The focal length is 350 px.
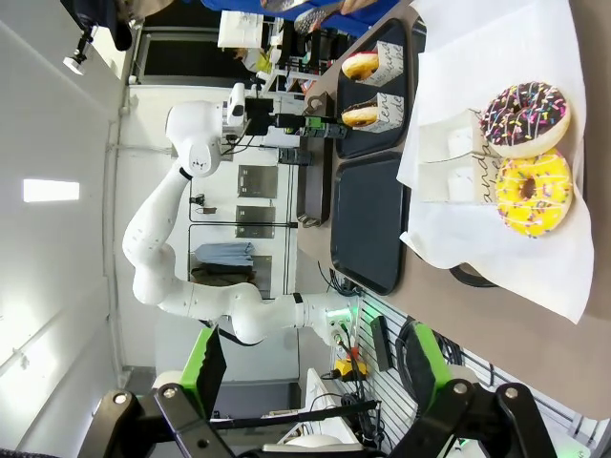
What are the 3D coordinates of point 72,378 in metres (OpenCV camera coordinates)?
(-2.297, 1.398, 2.632)

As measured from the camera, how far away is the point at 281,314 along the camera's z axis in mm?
1130

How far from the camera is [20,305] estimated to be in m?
1.967

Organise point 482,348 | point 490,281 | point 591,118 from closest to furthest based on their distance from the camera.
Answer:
point 591,118
point 490,281
point 482,348

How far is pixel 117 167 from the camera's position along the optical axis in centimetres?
420.9

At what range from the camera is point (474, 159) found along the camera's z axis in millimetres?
335

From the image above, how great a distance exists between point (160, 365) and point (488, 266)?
191.31 inches

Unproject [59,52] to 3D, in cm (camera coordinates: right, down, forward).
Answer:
(-227.9, -170.1, 227.2)

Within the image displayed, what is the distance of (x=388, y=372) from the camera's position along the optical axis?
35.11 inches

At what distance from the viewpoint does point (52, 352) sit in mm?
2353

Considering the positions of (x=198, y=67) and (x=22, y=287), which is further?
(x=198, y=67)

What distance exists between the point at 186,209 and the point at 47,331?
2586 millimetres

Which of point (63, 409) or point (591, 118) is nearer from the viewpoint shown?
point (591, 118)

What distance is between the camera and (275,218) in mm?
4866

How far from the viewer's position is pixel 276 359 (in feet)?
16.086

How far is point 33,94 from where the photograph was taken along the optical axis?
2.043 metres

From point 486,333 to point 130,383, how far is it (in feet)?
16.758

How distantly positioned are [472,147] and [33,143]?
312.9 cm

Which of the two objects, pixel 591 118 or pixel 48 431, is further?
pixel 48 431

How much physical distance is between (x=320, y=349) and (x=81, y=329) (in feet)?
9.076

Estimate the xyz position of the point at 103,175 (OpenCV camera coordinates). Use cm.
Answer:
(-252.4, -75.7, 375.1)

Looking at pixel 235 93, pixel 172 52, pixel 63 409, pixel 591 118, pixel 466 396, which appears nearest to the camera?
pixel 466 396

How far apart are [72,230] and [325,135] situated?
3.260 m
